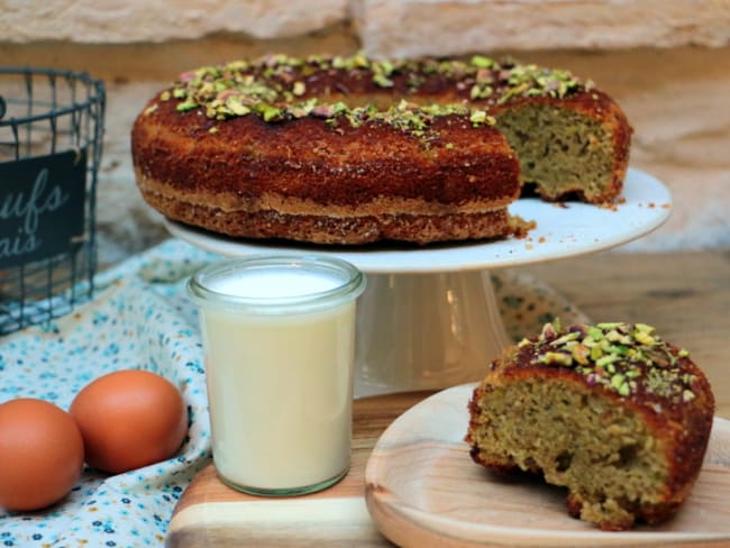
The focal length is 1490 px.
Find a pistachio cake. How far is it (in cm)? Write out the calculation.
Location: (374, 146)
Endpoints: (131, 149), (627, 139)
Span in pixels = √((627 − 131)² + (149 − 139)²) = 496 px
True span ≈ 24.9 cm
Depth = focal length × true span ÷ span in pixels = 1490 × 24.9 ÷ 496 = 74.8 cm
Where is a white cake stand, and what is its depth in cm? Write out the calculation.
Location: (453, 286)
Endpoints: (188, 241), (668, 215)
Span in pixels = √((668 − 188)² + (241 − 215)²) = 481 px
True span ≈ 24.8 cm
Depth = focal length × true span ÷ span in pixels = 1490 × 24.8 ÷ 481 = 76.8 cm
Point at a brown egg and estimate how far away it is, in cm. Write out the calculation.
Location: (129, 420)
Endpoints: (79, 426), (186, 413)
Span in pixels = √((186 − 79)² + (426 − 413)²) = 108 px
True span ≈ 4.9 cm
Depth = focal length × true span ÷ span in pixels = 1490 × 4.9 ÷ 108 = 67.6 cm
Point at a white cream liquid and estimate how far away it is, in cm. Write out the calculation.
Location: (279, 384)
Endpoints: (276, 272), (281, 487)
Span in pixels = √((281 − 276)² + (487 − 272)²) = 215 px
True span ≈ 9.1 cm
Depth = focal length × true span ÷ span in pixels = 1490 × 9.1 ÷ 215 = 63.1 cm
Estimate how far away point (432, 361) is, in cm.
76.7
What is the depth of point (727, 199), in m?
1.056
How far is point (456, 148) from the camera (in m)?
0.726
